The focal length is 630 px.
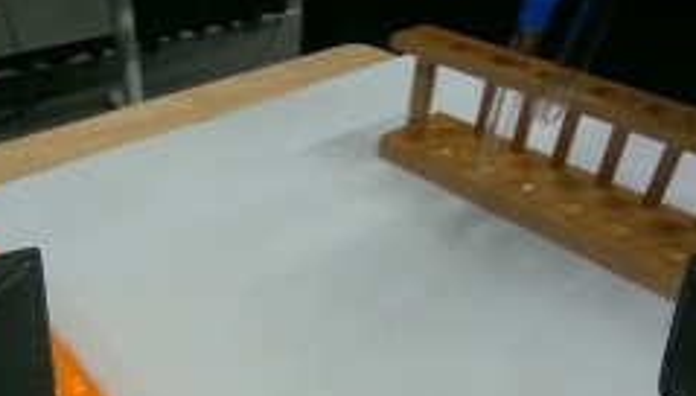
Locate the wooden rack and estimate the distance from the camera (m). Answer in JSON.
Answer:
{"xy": [613, 176], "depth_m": 0.400}

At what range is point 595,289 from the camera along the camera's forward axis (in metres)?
0.34

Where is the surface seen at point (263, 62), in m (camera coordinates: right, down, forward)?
(-0.312, -0.489, 2.335)

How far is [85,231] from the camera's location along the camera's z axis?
35.0 centimetres

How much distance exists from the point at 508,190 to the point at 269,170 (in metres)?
0.15

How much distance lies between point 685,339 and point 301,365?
210 mm

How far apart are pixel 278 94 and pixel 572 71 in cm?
28.9

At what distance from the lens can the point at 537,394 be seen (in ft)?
0.90

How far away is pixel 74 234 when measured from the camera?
1.135 ft

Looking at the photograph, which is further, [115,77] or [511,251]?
[115,77]

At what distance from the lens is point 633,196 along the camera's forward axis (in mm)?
399

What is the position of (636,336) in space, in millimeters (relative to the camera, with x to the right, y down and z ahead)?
(139, 67, 312)

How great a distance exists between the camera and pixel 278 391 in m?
0.26

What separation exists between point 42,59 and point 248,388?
2.15 meters

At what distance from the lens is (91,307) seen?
29.8 centimetres

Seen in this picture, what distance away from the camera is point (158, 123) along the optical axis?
516 millimetres

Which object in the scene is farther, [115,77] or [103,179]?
[115,77]

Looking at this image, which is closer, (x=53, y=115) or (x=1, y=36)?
(x=1, y=36)
